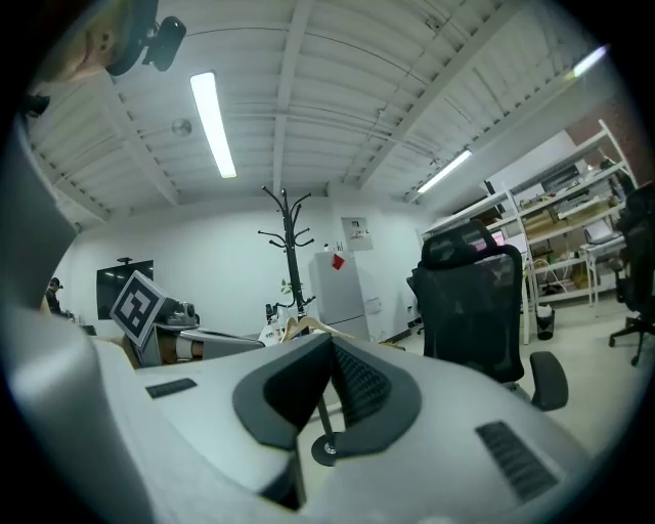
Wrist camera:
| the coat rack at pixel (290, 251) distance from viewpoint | 0.83 metres |
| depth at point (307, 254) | 2.31 metres |
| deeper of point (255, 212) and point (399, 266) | Point (399, 266) |
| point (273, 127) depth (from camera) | 1.37 metres |
